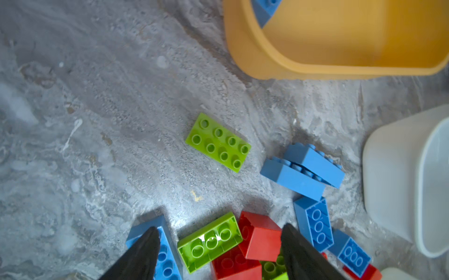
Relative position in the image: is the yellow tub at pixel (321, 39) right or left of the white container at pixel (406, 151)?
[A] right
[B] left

[B]

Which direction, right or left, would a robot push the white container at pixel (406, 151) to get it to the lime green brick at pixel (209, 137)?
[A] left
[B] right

[A]

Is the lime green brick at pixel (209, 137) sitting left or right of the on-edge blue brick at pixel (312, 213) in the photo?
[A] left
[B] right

[A]

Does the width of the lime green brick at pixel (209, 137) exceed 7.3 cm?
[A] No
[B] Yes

[A]

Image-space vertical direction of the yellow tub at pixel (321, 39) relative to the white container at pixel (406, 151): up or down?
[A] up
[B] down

[A]

